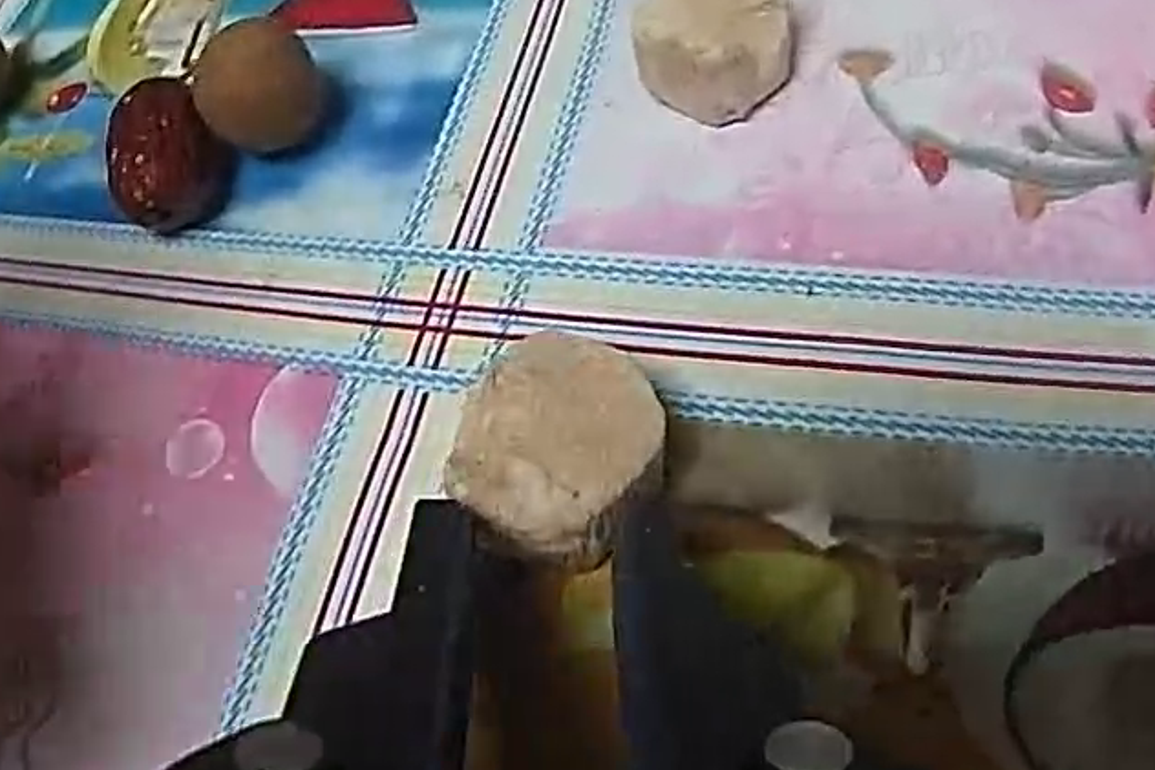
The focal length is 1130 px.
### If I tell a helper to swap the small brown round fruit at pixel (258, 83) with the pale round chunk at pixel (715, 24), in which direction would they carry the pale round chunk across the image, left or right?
left

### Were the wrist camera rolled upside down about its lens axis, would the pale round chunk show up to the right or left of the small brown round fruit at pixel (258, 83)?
left

